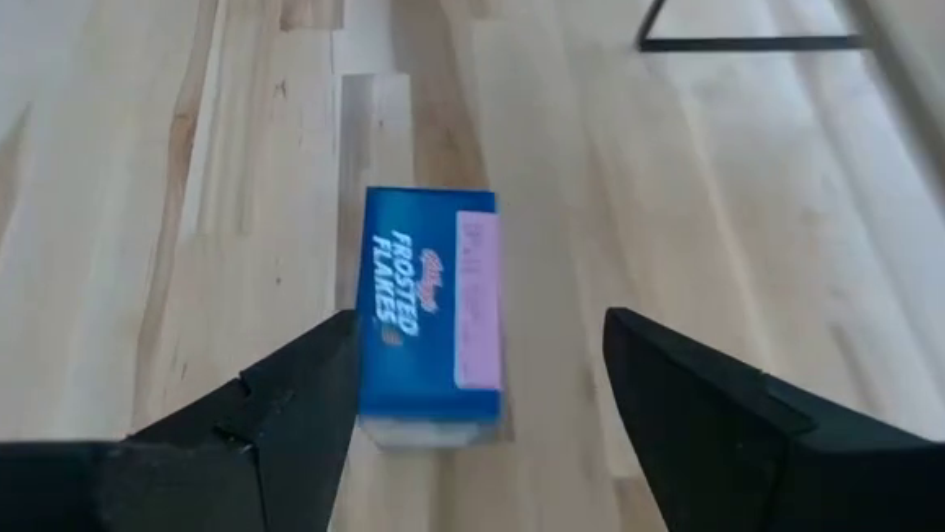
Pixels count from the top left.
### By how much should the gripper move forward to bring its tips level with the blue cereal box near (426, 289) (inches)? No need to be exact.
2 in

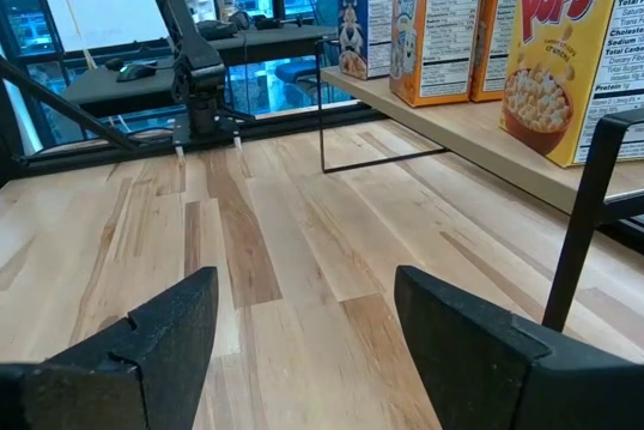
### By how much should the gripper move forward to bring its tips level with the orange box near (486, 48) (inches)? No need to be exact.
8 in

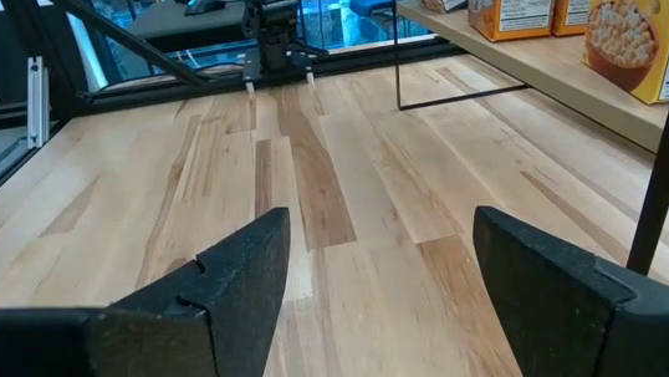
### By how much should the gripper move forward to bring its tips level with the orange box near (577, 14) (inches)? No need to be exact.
8 in

